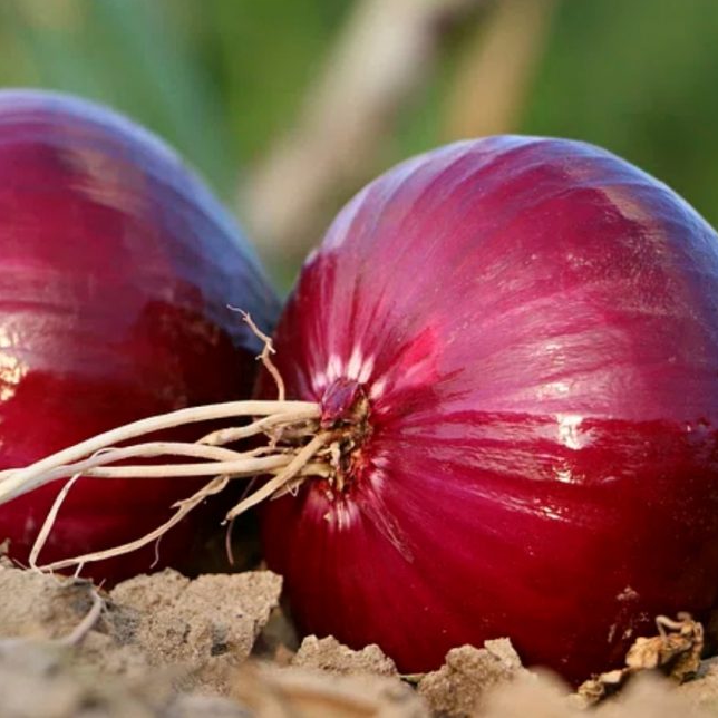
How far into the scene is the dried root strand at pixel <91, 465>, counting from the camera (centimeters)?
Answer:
28.7
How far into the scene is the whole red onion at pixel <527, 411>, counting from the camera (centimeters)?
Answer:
27.3
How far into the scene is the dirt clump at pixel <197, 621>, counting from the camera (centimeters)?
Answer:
28.8
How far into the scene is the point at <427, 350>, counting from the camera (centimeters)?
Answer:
28.2
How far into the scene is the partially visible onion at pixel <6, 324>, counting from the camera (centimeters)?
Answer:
30.6
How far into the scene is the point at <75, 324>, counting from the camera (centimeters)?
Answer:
30.9
